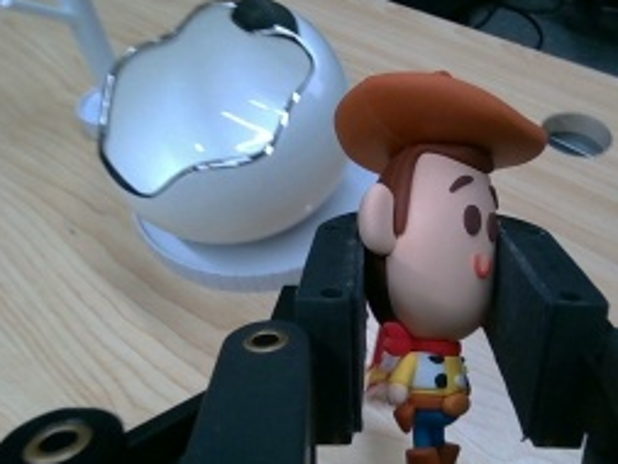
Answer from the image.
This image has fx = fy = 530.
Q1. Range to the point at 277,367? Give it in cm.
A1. 6.4

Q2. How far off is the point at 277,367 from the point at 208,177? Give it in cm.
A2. 18.2

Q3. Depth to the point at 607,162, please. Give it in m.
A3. 0.331

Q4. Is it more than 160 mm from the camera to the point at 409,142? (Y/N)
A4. N.

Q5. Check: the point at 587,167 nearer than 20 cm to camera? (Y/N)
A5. N.

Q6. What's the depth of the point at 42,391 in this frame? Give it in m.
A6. 0.279

